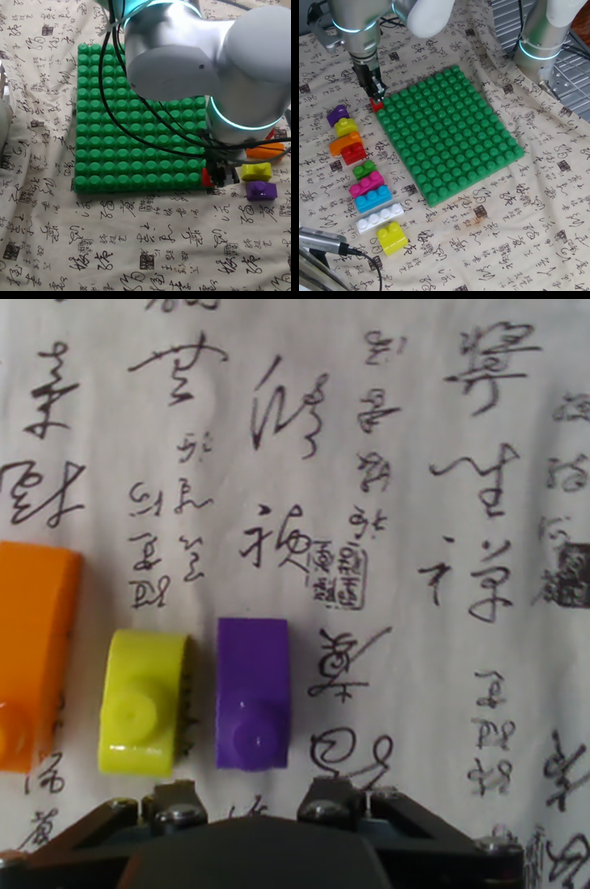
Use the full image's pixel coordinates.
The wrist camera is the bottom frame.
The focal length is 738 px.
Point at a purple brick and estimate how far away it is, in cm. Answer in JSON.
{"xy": [255, 693], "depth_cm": 30.6}
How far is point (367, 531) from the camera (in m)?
0.346
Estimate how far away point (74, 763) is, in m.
0.338
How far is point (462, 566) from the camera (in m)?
0.349
